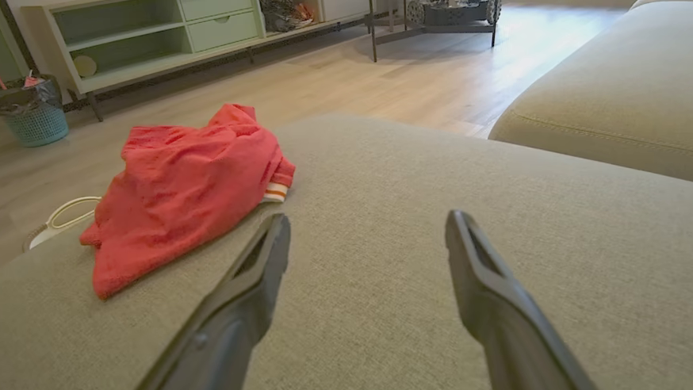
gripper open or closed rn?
It's open, with a wide gap between the two fingers.
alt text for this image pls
A robot gripper over a grey upholstered seat with a crumpled piece of clothing on it, in a living room.
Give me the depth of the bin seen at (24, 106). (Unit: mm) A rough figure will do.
Around 1523 mm.
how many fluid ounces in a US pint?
There are 16 US fluid ounces in a US pint.
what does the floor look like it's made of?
Light wood or wood-look laminate
